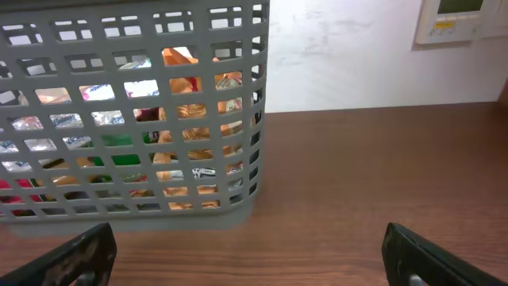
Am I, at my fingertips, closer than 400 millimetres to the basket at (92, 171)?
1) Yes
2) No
1
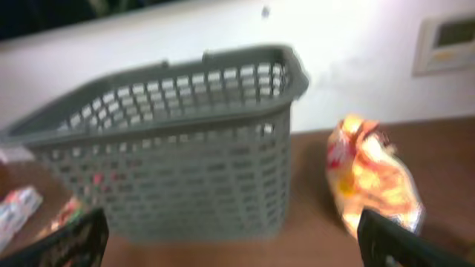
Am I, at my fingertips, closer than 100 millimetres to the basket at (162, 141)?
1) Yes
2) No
2
